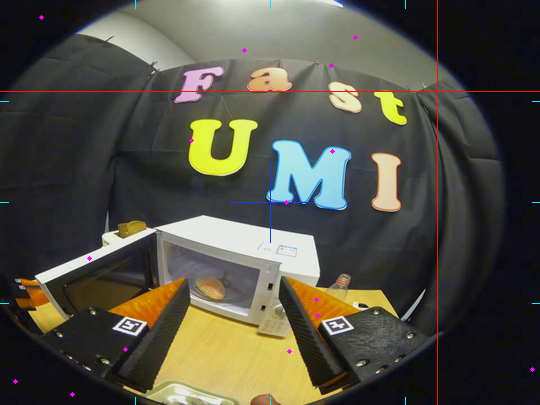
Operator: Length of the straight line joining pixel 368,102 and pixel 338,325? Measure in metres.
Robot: 1.135
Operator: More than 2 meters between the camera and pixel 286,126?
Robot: no
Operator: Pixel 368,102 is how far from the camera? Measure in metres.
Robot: 0.767
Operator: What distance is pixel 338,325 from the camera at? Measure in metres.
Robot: 0.067
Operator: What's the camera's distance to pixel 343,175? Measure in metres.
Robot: 0.778
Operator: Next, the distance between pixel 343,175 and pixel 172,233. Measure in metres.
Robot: 0.734
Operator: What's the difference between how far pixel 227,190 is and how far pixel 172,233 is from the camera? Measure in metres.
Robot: 0.420
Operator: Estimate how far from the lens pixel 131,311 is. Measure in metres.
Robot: 0.065
